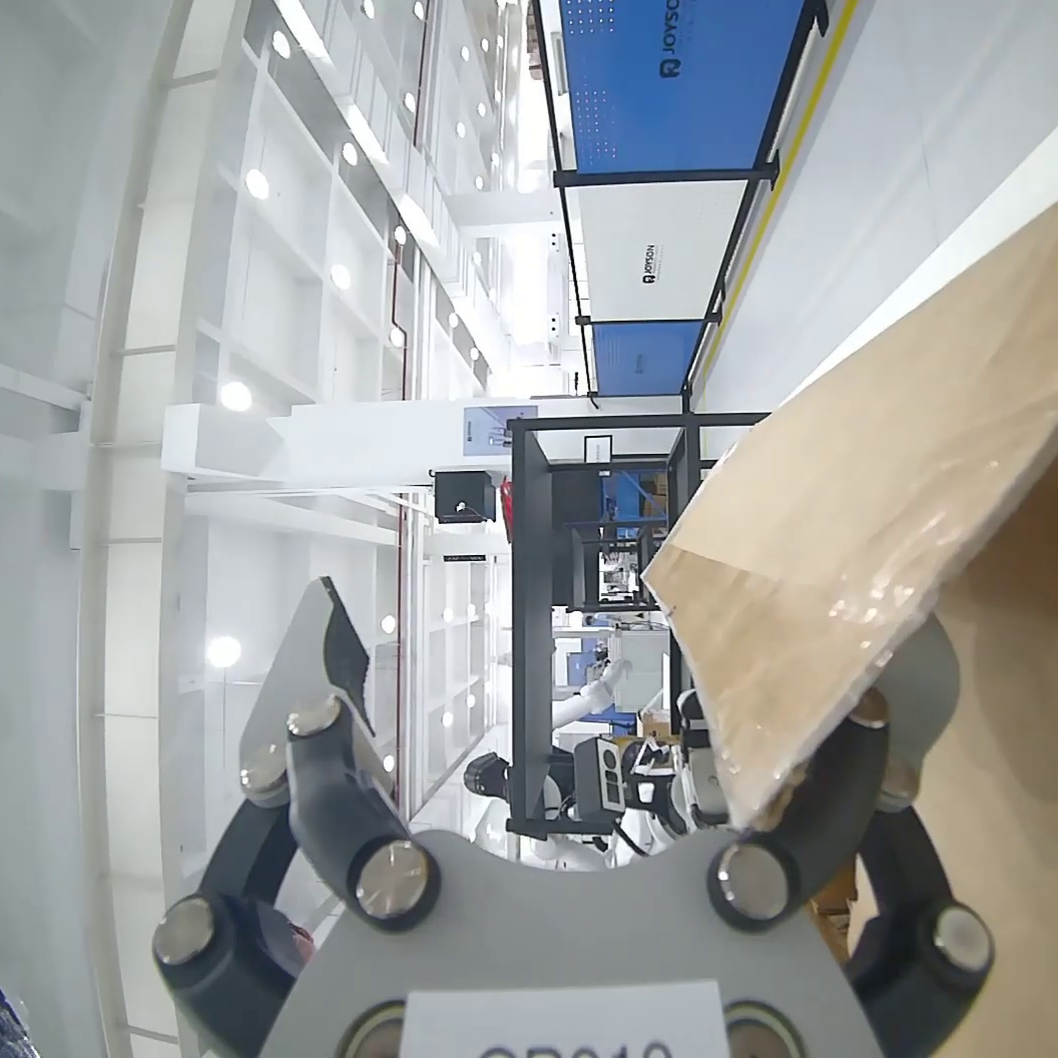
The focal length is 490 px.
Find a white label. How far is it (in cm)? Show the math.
Pixel: (662, 1019)
Endpoints: (406, 1019), (723, 1019)
Size in pixels = 723 - 406 = 317 px
Actual size: about 3.2 cm
Distance = focal length * actual size / size in pixels = 490 * 3.2 / 317 = 4.9 cm
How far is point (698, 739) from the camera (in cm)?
41.4
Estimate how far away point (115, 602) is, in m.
3.48
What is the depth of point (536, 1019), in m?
0.05
